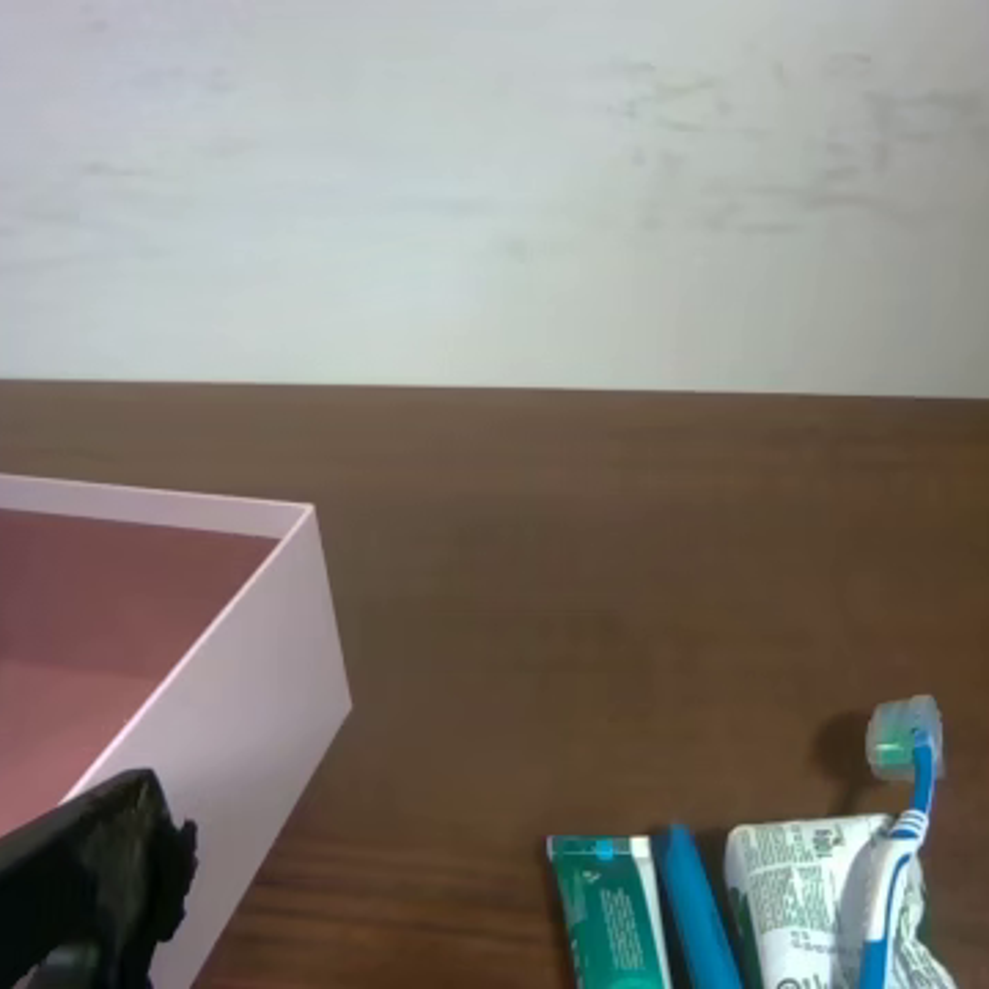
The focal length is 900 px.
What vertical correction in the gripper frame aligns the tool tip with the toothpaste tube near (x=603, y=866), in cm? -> down by 14.9cm
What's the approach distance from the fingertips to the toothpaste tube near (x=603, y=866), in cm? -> 13.1cm
